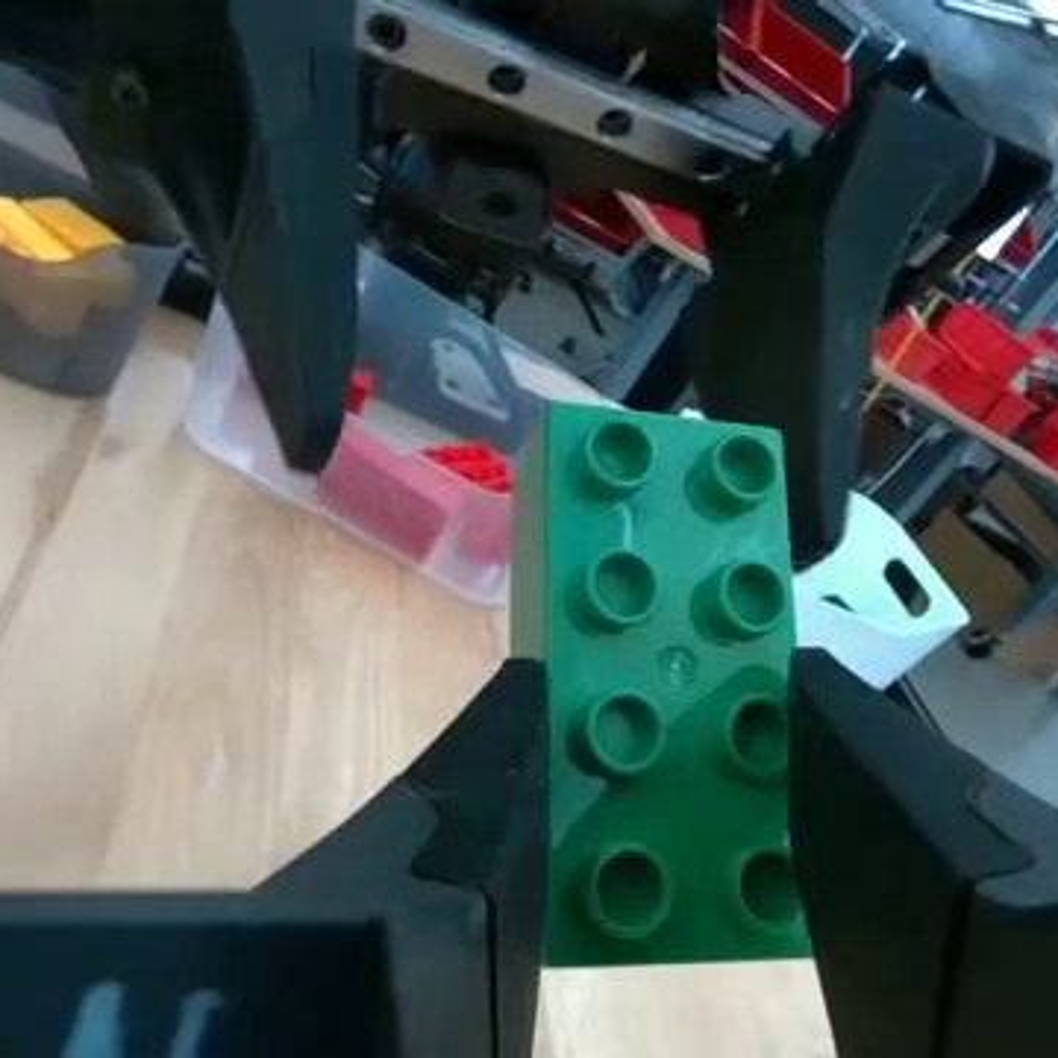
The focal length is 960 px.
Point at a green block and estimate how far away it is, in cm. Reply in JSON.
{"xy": [653, 574], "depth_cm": 10.0}
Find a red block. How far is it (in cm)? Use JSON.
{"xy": [386, 489], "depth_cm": 41.6}
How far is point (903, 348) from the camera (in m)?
2.541
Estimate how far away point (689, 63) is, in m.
0.166
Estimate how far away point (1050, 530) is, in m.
3.361
